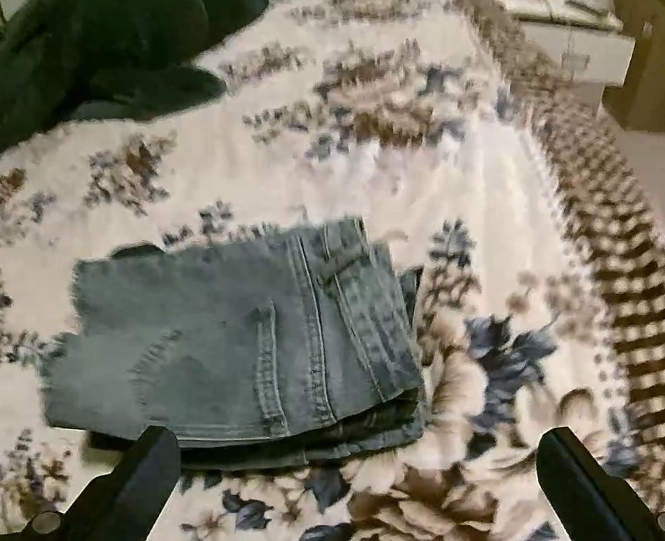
(1) Depth order question: does the nightstand at pixel x=569, y=27 come after the surface at x=445, y=54 going away from the camera? (Y/N)
Solution: Y
(2) Looking at this photo, what's the depth of the surface at x=459, y=540, in centimeters?
Solution: 31.7 centimeters
(3) For this image, determine the depth of the surface at x=376, y=289. In centimeters, please.
Solution: 33.7 centimeters
(4) Checking: how far is the surface at x=376, y=289 from the surface at x=476, y=246, in centimeters?
Solution: 21.7 centimeters
(5) What is the depth value of the surface at x=476, y=246, in centimeters?
Solution: 49.8 centimeters
(6) Do you think the surface at x=218, y=55 or the surface at x=127, y=378 is closer to the camera?
Solution: the surface at x=127, y=378
